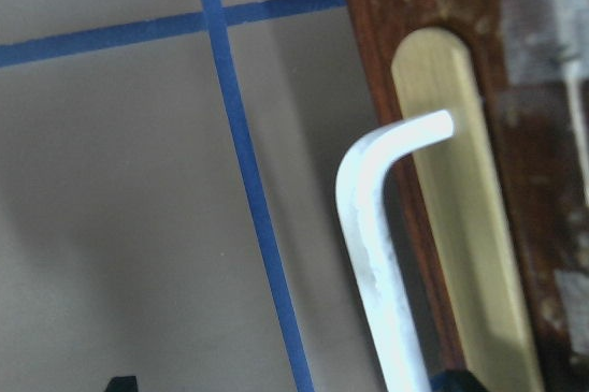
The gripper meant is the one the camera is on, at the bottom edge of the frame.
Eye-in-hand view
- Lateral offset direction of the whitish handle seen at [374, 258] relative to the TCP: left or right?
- Right.
